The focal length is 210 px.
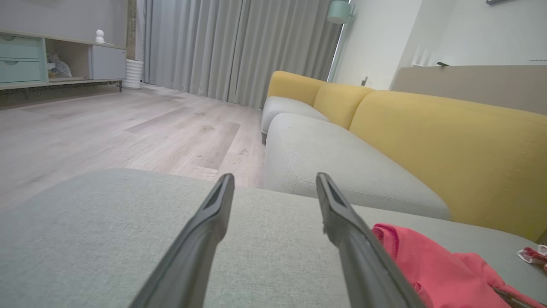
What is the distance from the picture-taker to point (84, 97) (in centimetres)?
191.5

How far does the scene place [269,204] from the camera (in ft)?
1.17

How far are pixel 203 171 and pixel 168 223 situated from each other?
3.094 ft

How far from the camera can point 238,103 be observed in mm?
3541

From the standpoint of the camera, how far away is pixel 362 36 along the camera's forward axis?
242.9 centimetres

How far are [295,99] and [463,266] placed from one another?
267.9 centimetres

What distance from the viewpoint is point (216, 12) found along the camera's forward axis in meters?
3.05

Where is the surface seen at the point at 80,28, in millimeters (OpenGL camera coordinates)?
(-1955, 1365, -2003)

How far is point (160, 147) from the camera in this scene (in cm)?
130.5

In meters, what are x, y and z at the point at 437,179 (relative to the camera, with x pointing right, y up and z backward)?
(0.615, -0.061, -0.762)

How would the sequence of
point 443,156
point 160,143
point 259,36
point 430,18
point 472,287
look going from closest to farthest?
point 472,287
point 443,156
point 160,143
point 430,18
point 259,36

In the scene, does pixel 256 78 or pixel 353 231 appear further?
pixel 256 78

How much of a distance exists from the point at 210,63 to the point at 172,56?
585 mm

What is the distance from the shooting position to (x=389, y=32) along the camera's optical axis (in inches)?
73.45

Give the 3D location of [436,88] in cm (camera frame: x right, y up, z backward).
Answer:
(101.3, 46.0, -125.5)

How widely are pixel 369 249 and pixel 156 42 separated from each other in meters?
4.04

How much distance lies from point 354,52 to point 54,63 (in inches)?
121.07

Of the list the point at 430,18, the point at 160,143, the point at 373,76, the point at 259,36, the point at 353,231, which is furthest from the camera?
the point at 259,36

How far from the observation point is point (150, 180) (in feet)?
1.18

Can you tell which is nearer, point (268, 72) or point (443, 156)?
point (443, 156)

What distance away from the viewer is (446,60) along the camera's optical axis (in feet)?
4.93

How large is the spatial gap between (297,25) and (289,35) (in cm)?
18.3

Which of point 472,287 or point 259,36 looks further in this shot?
point 259,36
